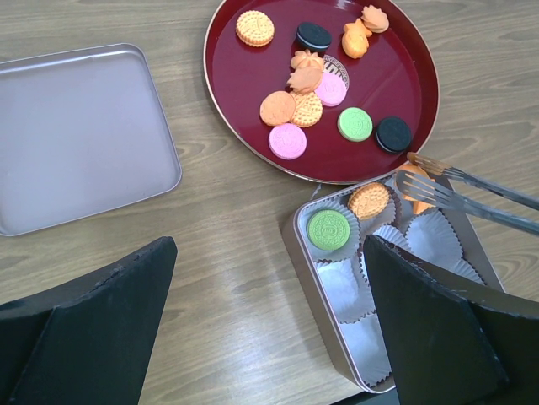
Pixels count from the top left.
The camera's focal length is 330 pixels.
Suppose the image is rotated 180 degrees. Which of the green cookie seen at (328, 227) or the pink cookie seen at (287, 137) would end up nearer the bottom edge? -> The pink cookie
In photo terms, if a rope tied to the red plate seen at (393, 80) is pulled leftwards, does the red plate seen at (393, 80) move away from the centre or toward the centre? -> Toward the centre
